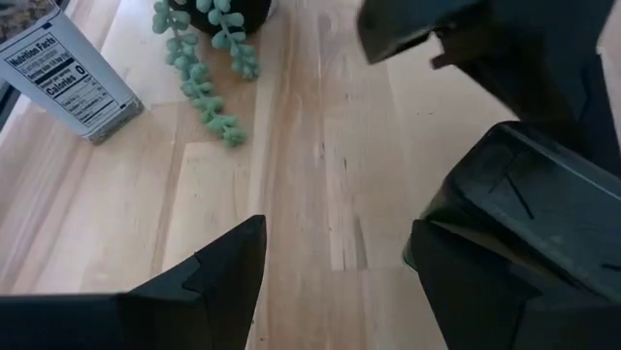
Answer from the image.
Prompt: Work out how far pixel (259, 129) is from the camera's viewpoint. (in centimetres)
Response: 19.6 cm.

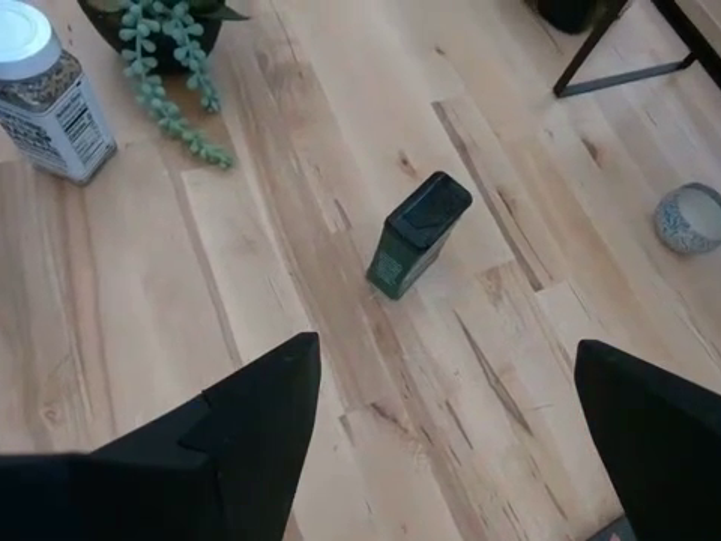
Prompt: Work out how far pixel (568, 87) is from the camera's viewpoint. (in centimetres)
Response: 47.1 cm.

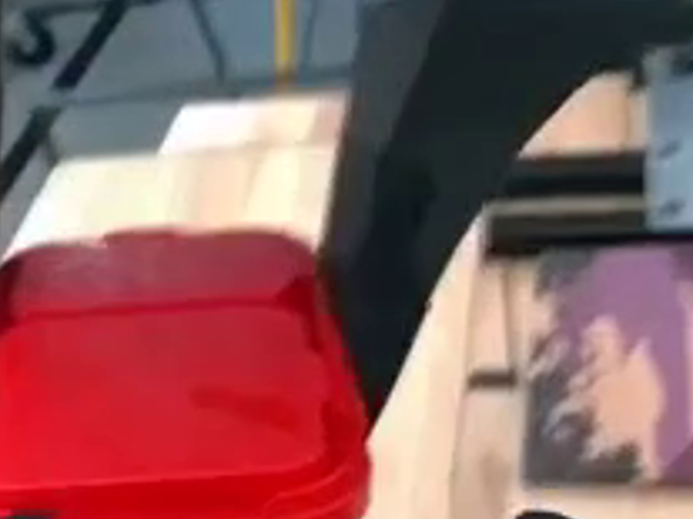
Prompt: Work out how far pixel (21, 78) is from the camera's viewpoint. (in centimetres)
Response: 257.2 cm.

